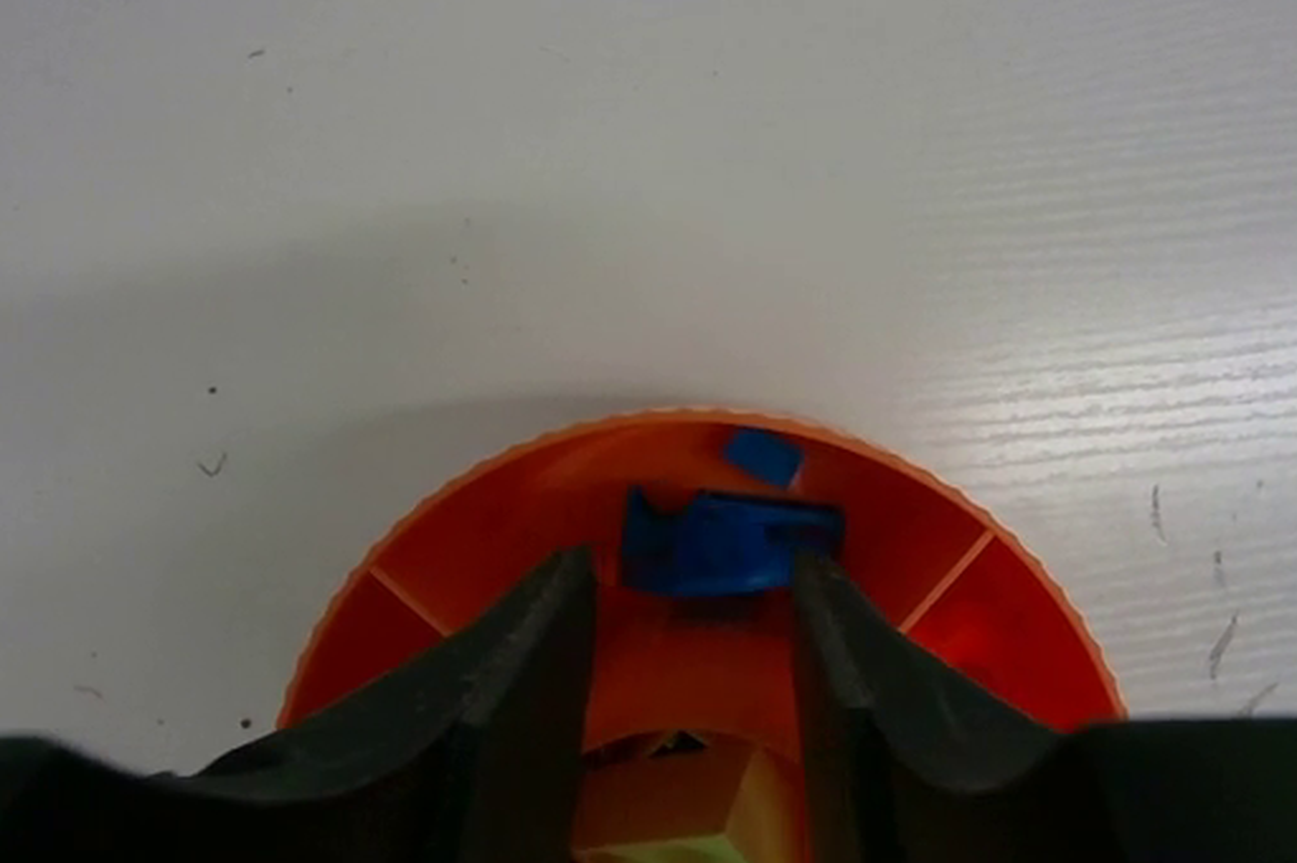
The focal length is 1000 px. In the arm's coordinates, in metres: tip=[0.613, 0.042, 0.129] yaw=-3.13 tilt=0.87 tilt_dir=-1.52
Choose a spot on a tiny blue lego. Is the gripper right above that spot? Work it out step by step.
Tiny blue lego: pixel (727, 544)
Going straight down, the gripper lands at: (711, 539)
Offset right in the image: about 0.003 m
Offset up in the image: about -0.001 m
Image right, in the arm's axes = (cos(yaw), sin(yaw)) = (cos(-3.13), sin(-3.13)) = (-1.000, -0.012)
Image up, in the arm's axes = (-sin(yaw), cos(yaw)) = (0.012, -1.000)
Move = offset right * image right + offset up * image up = 0.003 * (-1.000, -0.012) + (-0.001) * (0.012, -1.000) = (-0.003, 0.001) m
New position = tip + move = (0.613, 0.042) + (-0.003, 0.001) = (0.610, 0.043) m
Distance to move = sqrt((-0.003)^2 + 0.001^2) = 0.003 m
Lined up (within 0.02 m)? 0.003 < 0.02, so yes
